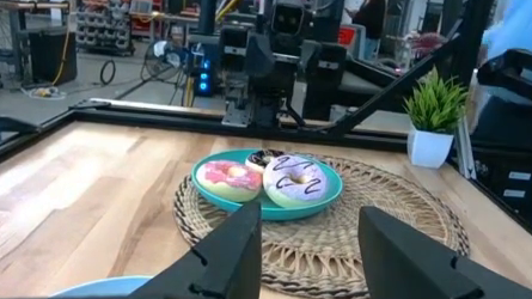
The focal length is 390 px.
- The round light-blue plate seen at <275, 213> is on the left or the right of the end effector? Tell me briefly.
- My answer: left.
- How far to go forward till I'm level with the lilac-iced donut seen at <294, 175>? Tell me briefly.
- 0.32 m forward.
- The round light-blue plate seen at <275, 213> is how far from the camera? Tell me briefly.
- Estimated at 0.39 m.
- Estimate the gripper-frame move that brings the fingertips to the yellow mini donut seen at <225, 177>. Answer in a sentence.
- It's 0.08 m to the left, 0.12 m down and 0.31 m forward in the gripper's frame.
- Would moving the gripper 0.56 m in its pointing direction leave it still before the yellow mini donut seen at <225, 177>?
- no
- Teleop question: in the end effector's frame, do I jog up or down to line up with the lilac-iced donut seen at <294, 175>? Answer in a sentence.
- In the end effector's frame, the vertical direction toward the lilac-iced donut seen at <294, 175> is down.
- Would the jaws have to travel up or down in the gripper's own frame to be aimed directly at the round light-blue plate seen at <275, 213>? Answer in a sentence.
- Go down.
